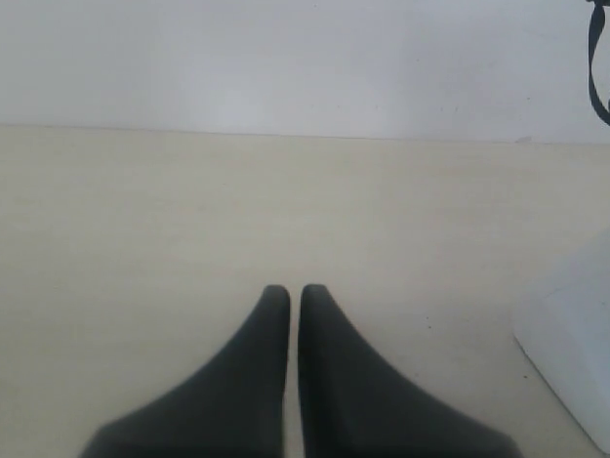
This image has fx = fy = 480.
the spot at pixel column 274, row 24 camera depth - 61.9 centimeters
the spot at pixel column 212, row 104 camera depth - 68.0 centimeters
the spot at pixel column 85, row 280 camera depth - 41.8 centimeters
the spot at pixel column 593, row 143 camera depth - 72.7 centimeters
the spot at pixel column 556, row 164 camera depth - 65.7 centimeters
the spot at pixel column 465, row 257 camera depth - 46.9 centimeters
